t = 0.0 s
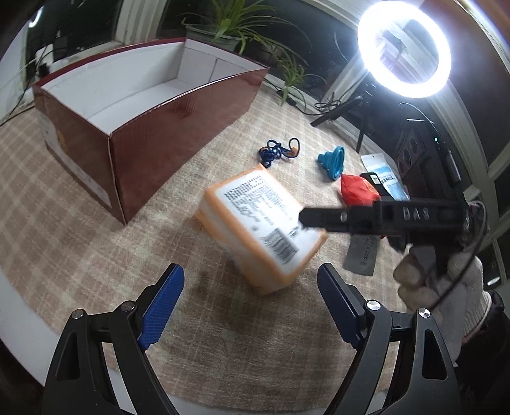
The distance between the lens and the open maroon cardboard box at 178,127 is 15.4 cm.
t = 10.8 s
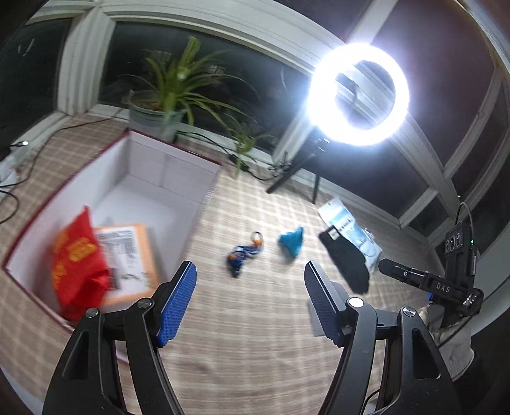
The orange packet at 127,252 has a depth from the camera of 20.4 cm.
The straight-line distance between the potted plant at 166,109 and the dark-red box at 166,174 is 12.2 cm.
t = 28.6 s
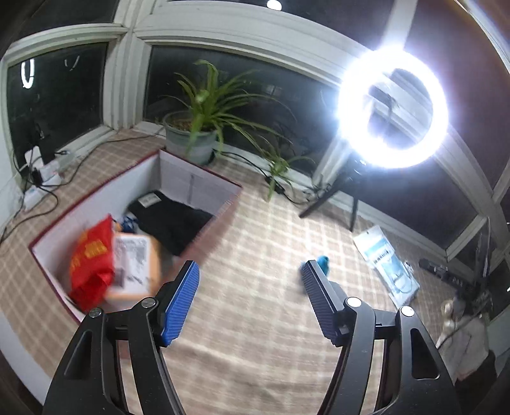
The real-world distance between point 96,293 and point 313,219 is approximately 49.0 cm.
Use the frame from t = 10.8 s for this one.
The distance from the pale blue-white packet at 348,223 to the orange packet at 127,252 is 56.1 cm.
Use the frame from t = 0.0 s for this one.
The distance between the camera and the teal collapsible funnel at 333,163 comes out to 30.8 cm.
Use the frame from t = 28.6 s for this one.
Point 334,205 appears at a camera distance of 57.8 cm.
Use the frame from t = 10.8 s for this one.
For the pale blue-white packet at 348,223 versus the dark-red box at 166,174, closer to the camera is the dark-red box.
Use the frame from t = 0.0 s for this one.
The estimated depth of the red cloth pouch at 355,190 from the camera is 30.0 cm.
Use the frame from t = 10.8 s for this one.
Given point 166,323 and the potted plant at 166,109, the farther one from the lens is the potted plant at 166,109.
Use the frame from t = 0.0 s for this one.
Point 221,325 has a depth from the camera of 14.9 cm.
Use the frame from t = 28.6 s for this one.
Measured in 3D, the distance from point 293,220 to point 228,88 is 37.3 cm.
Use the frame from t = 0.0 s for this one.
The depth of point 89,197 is 15.1 cm.
